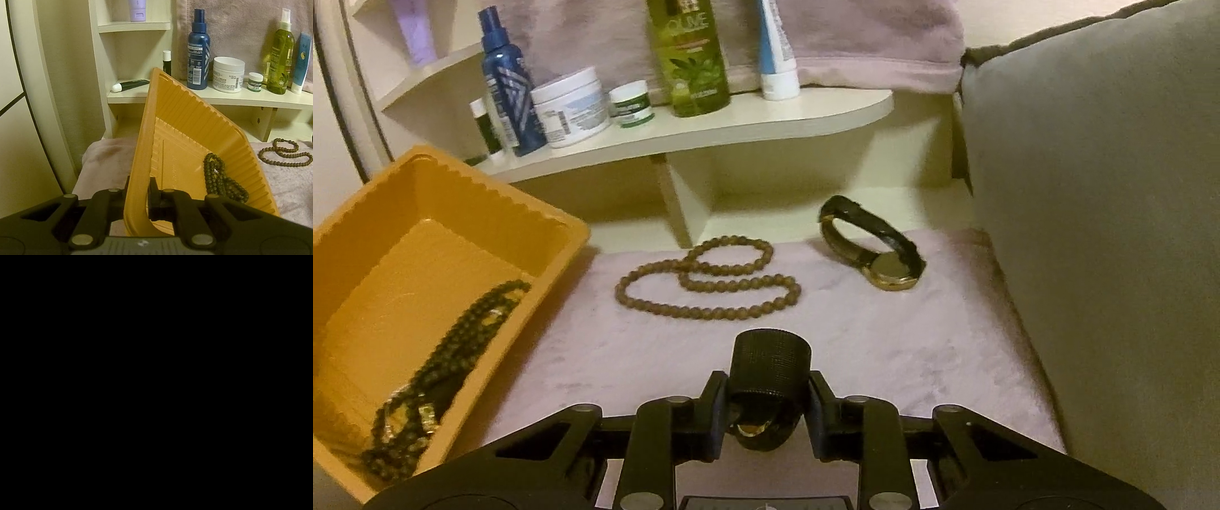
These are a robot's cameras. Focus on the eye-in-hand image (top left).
Let me know the depth of the orange plastic tray near x=175, y=127. Round it. Write numbers in words. Answer: Fourteen inches.
How far does the camera sit from the spot at x=311, y=75? Round it. Write numbers in words. Answer: Fifteen inches.
distance from camera to the spot at x=100, y=157? Round it. Write numbers in words. Answer: Fourteen inches.
Is the spot at x=223, y=28 at less than 30 inches from the camera? Answer yes or no. Answer: Yes.
Length of the straight line joining the spot at x=223, y=28 and the orange plastic tray near x=175, y=127? Round it. Write numbers in words. Answer: Nine inches.
Depth reading at the spot at x=50, y=44? Round it. Write numbers in words. Answer: Fifteen inches.
Find the distance between the spot at x=119, y=113 and the camera. Round it. Write numbers in words. Answer: Seventeen inches.
